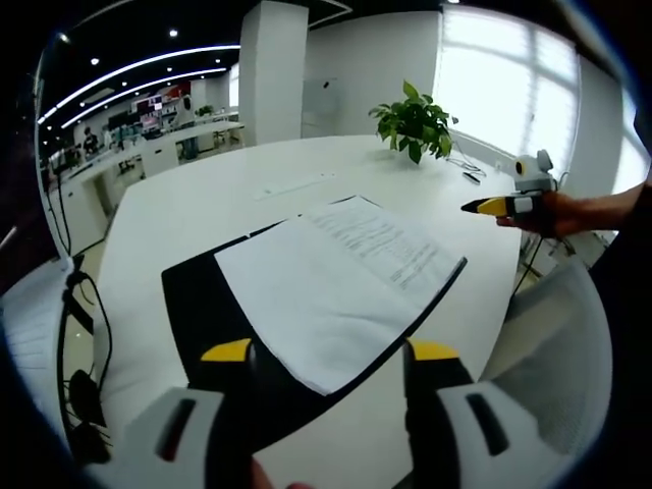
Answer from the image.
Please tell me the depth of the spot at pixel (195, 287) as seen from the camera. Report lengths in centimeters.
28 centimeters
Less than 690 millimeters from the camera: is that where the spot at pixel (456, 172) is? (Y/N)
N
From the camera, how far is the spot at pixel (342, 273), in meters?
0.32 meters
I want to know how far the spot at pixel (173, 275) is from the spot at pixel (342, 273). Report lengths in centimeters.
29 centimeters
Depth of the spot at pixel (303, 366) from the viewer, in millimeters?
211 millimeters
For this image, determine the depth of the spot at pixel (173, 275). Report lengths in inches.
12 inches
